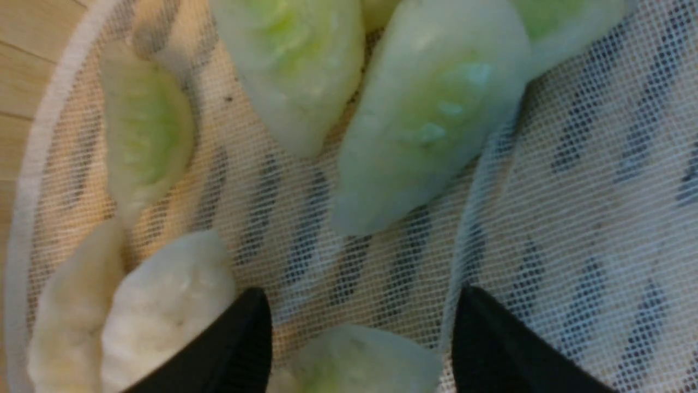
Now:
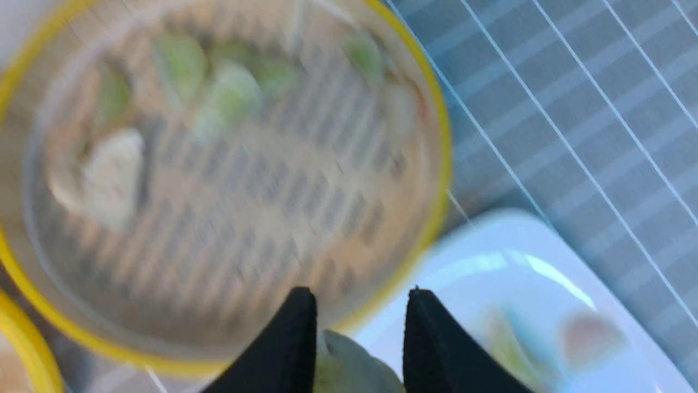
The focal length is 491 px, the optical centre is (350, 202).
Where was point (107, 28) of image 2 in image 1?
out of view
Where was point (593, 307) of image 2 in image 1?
out of view
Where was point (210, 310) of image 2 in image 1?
out of view
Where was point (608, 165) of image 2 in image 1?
out of view
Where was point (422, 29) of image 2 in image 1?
out of view
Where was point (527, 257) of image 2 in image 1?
out of view
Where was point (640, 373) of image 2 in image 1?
out of view
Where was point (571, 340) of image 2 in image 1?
out of view
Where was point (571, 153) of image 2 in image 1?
out of view
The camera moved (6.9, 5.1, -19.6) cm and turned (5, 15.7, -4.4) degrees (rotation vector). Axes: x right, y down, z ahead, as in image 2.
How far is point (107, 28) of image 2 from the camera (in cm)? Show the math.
Match in image 1: out of view, so can't triangulate
Estimated depth ≈ 29.7 cm
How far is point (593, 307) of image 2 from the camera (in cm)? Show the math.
Match in image 1: out of view, so can't triangulate
Estimated depth ≈ 34.6 cm
